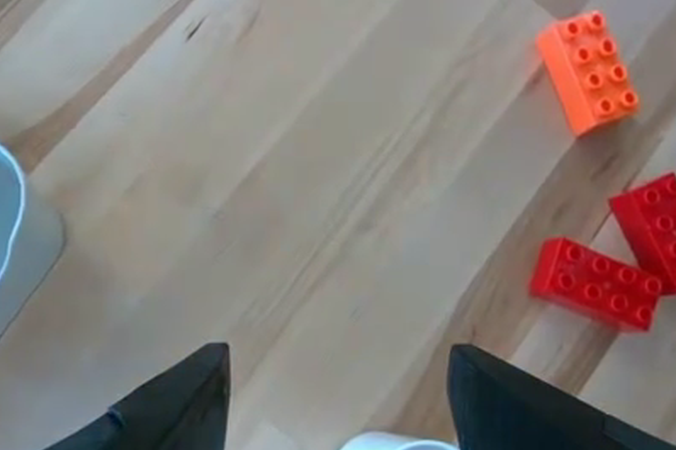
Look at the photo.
Should someone who says the red block at pixel x=654, y=211 appears left of the gripper in the wrist camera view be corrected? yes
Seen from the wrist camera, should the robot steer its gripper left or right to approach the red block at pixel x=654, y=211? right
